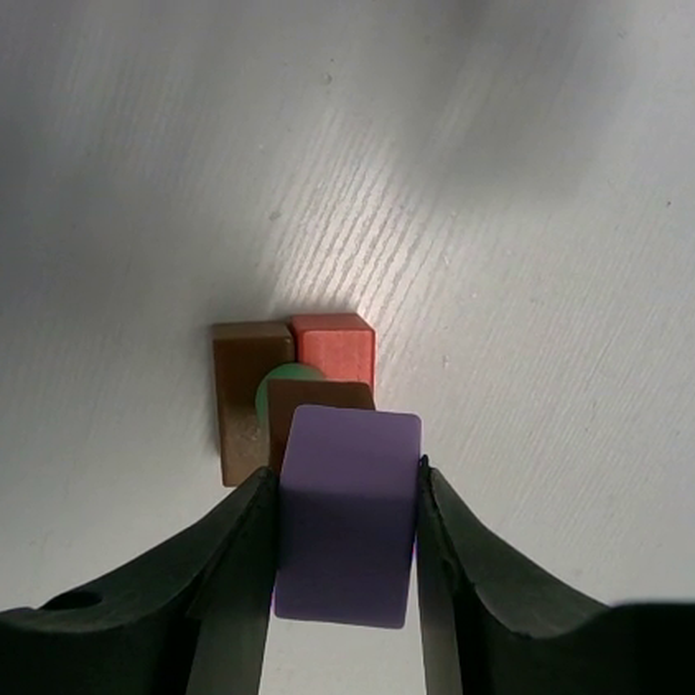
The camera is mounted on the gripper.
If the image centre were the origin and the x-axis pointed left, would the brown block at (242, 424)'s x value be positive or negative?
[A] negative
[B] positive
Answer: [B] positive
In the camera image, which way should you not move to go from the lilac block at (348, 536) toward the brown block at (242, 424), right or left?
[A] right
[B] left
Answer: [A] right
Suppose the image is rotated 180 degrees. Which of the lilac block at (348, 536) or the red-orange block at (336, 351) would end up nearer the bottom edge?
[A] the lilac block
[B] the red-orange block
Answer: [B] the red-orange block
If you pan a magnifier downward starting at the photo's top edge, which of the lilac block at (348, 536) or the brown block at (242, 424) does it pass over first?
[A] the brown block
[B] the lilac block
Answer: [A] the brown block
